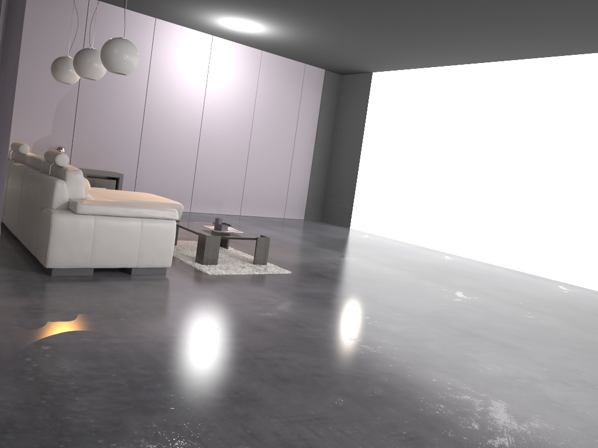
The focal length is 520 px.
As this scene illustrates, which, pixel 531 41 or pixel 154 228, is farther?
pixel 531 41

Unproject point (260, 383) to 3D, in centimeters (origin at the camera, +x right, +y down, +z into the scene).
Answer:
(-17, 83, 233)

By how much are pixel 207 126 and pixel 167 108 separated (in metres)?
0.75

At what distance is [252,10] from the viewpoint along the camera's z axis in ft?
22.7

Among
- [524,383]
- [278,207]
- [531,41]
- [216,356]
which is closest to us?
[216,356]

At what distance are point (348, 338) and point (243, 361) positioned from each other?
33.1 inches

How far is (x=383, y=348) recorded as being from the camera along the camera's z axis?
10.0 feet

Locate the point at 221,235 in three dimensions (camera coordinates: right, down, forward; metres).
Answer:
(-0.72, 0.34, 4.83)

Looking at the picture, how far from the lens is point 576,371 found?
3.13 metres

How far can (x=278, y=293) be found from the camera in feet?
13.2

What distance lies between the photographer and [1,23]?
1923 mm

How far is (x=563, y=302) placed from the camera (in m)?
5.35

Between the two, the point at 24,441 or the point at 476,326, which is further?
the point at 476,326

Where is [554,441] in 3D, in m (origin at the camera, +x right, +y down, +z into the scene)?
(1.07, 1.02, 2.16)

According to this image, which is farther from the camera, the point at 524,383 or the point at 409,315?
the point at 409,315

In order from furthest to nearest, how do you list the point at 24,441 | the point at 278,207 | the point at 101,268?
the point at 278,207 → the point at 101,268 → the point at 24,441

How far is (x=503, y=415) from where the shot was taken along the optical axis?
235 cm

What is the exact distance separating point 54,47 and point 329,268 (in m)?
5.02

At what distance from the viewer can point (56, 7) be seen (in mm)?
7172

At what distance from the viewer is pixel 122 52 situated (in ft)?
13.6

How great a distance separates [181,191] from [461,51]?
4897 mm

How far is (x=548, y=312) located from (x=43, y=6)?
7242 millimetres

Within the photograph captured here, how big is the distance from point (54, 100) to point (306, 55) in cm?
421
